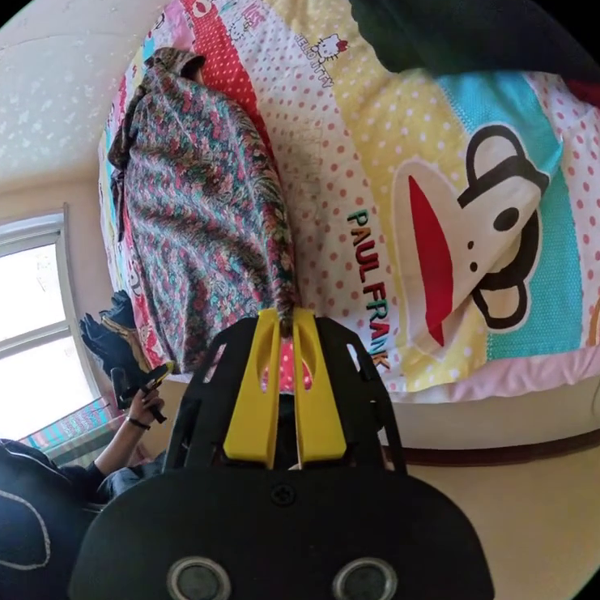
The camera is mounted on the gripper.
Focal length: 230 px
How far into the scene is the spot at [405, 349], counting from the camera in centimeters? Leave out the unit.
19.1
How far into the scene is the spot at [312, 217], counting from the camera in centimeters? Leave out the unit.
23.0
How far off is the spot at [361, 408] from the spot at [366, 214] in centimeters? Leave out the unit.
17.7
what depth is the spot at [361, 408] at
In centimeters, please. Leave out the unit.
6.9
What's the camera's distance to the spot at [84, 370] in centimeters? Leave out the unit.
94.5
Distance from camera: which is greater, the spot at [106, 355] or the spot at [366, 214]?
spot at [106, 355]
How far would I have to move to get from the spot at [394, 247] to the spot at [312, 217] in a straight line in centimeters? Leave out the unit.
9.0
